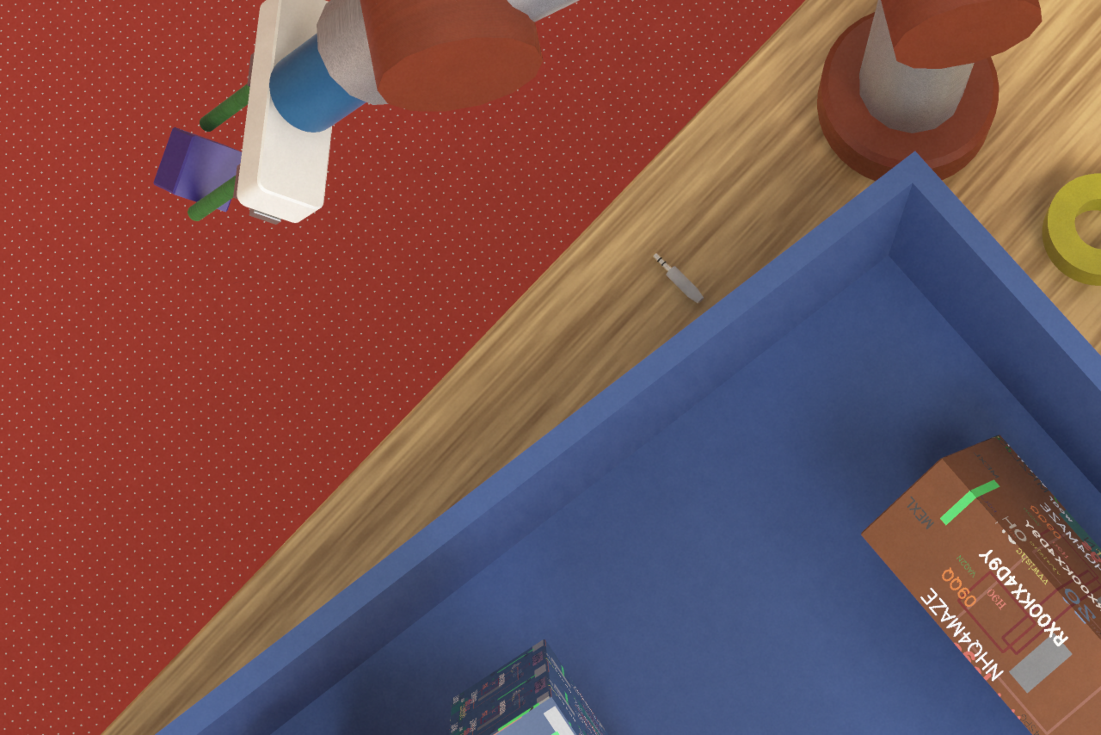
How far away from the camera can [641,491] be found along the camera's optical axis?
150.8 cm

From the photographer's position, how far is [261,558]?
245.0 cm

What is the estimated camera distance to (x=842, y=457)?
4.965 ft

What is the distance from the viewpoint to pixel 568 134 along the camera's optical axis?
2578 millimetres

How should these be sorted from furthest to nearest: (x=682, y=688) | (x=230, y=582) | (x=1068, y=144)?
(x=230, y=582)
(x=1068, y=144)
(x=682, y=688)

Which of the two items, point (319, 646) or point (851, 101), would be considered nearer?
point (319, 646)

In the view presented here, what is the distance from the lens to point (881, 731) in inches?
57.66

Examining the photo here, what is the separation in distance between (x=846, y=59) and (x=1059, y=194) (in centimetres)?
15.0

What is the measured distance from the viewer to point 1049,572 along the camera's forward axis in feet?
4.524

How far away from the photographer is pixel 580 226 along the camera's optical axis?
8.359ft

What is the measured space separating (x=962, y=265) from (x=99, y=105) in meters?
1.339

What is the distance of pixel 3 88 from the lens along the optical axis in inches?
102.28

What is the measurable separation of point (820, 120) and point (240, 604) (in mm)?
452

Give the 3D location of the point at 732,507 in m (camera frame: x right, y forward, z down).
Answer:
(0.105, 1.505, 0.081)

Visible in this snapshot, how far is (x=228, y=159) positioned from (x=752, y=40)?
123.7 cm

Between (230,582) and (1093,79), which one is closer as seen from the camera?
(1093,79)

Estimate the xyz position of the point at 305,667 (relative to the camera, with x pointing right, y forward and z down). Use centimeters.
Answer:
(-13.1, 139.4, 16.1)

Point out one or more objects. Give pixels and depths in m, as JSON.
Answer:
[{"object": "plug", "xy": [680, 280], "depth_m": 1.542}]
